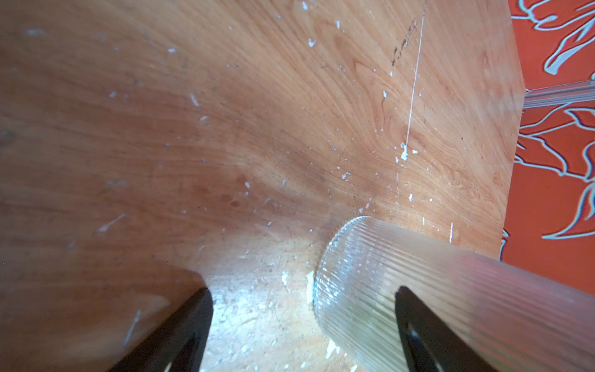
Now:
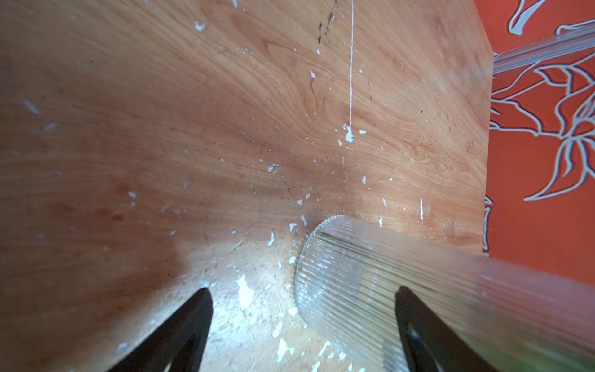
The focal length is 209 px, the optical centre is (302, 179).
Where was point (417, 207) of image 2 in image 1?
[448, 230]
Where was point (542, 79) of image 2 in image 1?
[572, 120]
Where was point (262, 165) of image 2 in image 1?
[338, 172]
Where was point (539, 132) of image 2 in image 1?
[564, 172]
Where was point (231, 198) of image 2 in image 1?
[313, 199]
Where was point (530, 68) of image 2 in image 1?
[560, 108]
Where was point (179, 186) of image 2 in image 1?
[279, 182]
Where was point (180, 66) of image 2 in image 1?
[294, 76]
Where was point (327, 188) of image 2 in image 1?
[382, 201]
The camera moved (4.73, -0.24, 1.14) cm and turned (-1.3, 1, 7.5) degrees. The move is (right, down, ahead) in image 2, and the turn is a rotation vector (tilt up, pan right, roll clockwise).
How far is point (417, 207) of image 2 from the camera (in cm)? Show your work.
Match in image 1: (448, 230)
Lens distortion: small
Without the rotation = (448, 230) rotated by (1.3, -1, -7.5) degrees = (447, 206)
Shift in x = 447 − 417 = 30 px
Pixels from centre = 447 − 302 = 145 px
Depth = (focal length × move right − pixels from centre × move ahead) ÷ shift = (209 × 4.73 − 145 × 1.14) ÷ 30 = (988.57 − 165.3) ÷ 30 = 823.27 ÷ 30 = 27.4 cm
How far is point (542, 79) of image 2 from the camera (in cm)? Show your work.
Match in image 1: (572, 120)
Lens distortion: small, but non-square pixels can throw off triangulation
Depth ≈ 53.4 cm
